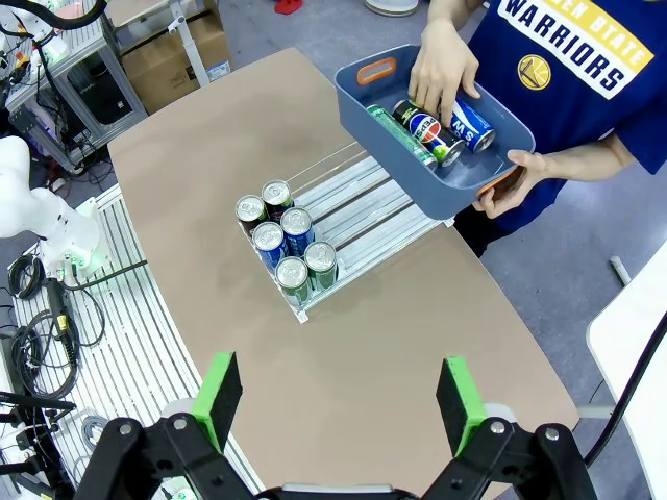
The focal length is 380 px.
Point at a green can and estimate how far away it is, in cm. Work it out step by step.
Position in the image: (320, 254)
Edge pixels: (307, 268), (336, 262)
Span in pixels = √((336 - 307)² + (268 - 262)²) = 30 px
True span ≈ 4.6 cm
Distance from the camera = focal length · true span / span in pixels = 380 · 4.6 / 30 = 58.3 cm
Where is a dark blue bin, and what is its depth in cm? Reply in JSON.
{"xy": [378, 78], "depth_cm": 56.9}
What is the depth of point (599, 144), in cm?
52.0
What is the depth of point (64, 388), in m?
0.762
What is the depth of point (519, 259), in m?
1.695
